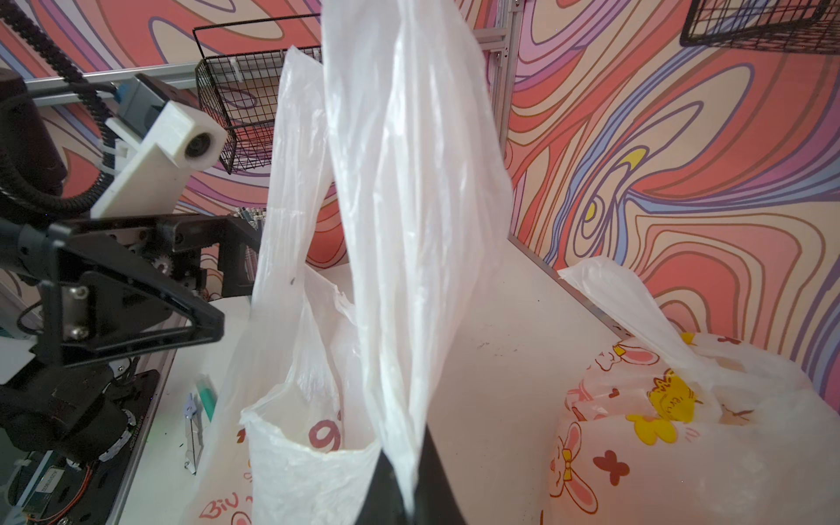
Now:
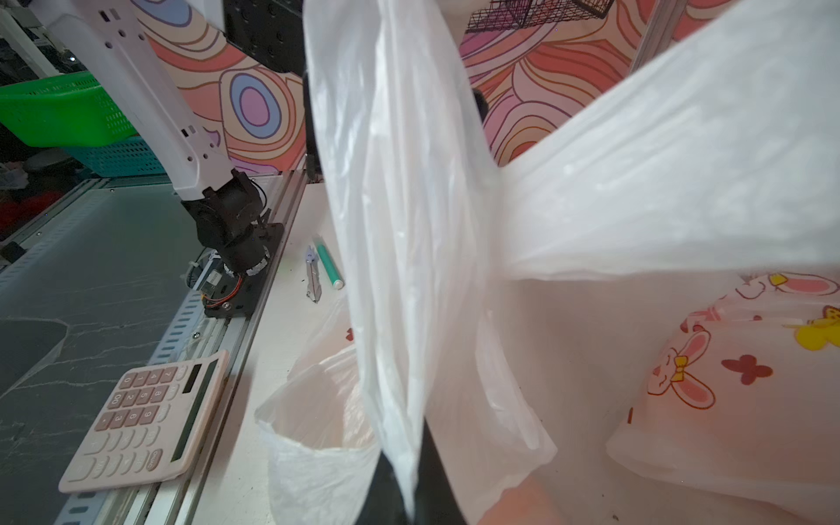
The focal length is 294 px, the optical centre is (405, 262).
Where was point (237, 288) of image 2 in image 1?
[83, 487]
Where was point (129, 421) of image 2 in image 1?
out of view
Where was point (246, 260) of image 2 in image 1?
[98, 444]
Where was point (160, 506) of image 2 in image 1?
out of view
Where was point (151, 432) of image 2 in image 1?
out of view
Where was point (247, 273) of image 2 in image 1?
[100, 460]
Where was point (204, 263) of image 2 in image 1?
[37, 460]
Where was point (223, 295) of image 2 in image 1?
[61, 506]
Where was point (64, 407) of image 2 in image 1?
out of view
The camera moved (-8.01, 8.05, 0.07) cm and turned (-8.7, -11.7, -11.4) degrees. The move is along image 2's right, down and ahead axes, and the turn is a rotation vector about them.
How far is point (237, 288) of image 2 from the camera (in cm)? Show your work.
In image 1: (83, 487)
Lens distortion: small, but non-square pixels can throw off triangulation
Depth by eye ≈ 45.3 cm
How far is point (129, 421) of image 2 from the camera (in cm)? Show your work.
In image 1: out of view, so can't triangulate
Depth by eye ≈ 31.7 cm
